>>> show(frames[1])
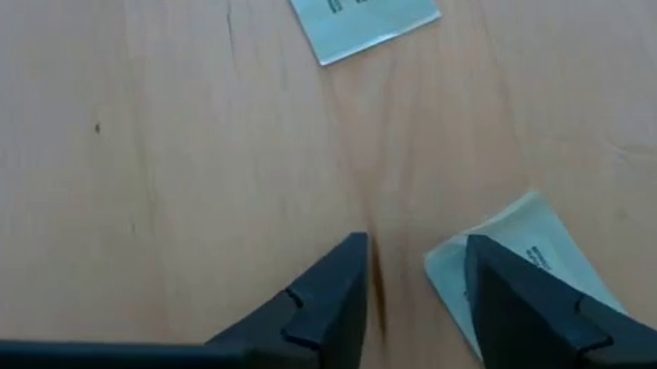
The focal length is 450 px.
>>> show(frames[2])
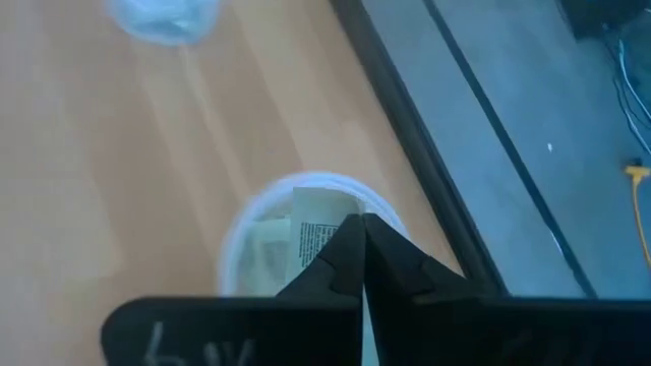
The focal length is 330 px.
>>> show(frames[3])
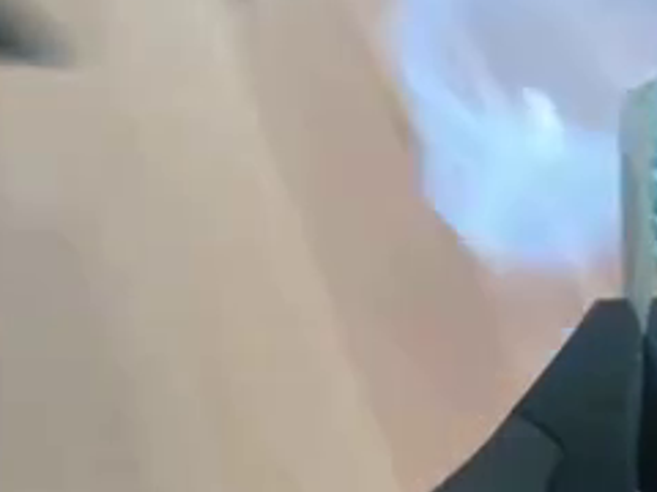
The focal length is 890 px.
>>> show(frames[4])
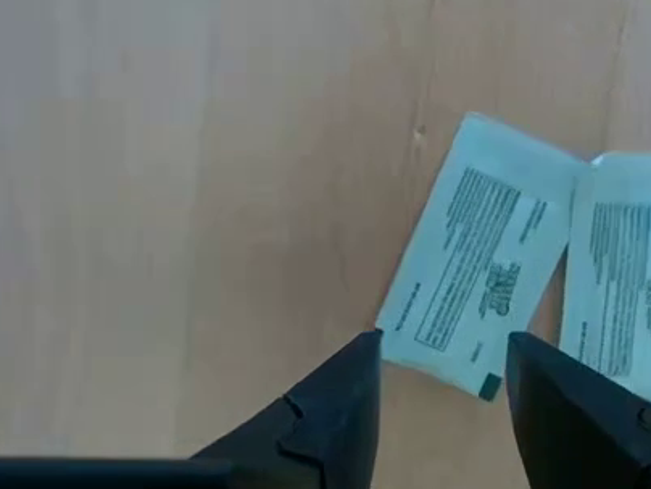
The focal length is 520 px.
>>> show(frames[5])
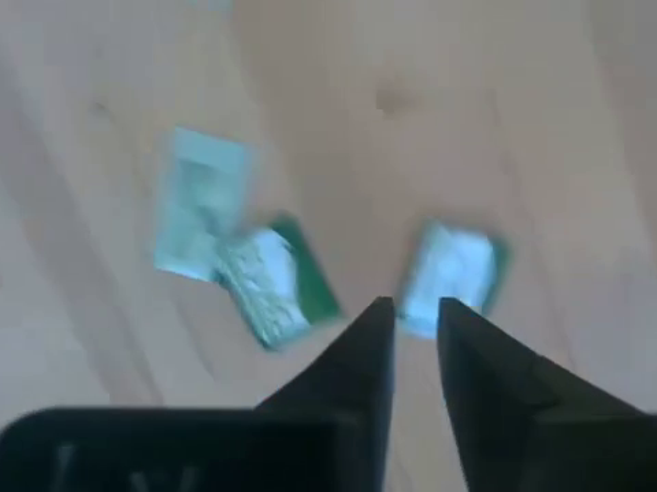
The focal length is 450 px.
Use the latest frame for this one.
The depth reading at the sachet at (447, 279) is 19.8 cm.
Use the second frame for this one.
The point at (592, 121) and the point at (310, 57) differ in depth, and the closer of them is the point at (310, 57).
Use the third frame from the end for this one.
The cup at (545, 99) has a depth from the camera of 31.3 cm.
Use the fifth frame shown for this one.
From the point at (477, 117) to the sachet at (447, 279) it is 7.2 cm.
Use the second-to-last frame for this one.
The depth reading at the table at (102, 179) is 12.1 cm.
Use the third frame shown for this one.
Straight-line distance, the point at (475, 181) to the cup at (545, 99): 5.8 cm.
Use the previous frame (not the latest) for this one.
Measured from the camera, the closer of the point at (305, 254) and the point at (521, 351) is the point at (521, 351).
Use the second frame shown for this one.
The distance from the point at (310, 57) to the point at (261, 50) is 4.5 cm.
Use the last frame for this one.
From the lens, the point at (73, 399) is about 22.6 cm away.
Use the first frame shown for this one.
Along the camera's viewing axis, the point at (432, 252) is 9.6 cm out.
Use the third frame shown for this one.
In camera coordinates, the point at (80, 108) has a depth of 36.2 cm.
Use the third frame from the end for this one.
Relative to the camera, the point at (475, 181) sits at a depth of 27.8 cm.
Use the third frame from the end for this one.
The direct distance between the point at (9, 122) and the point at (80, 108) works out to 2.5 cm.
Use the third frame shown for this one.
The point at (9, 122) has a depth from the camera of 36.0 cm.
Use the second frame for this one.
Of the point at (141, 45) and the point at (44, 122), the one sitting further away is the point at (141, 45).
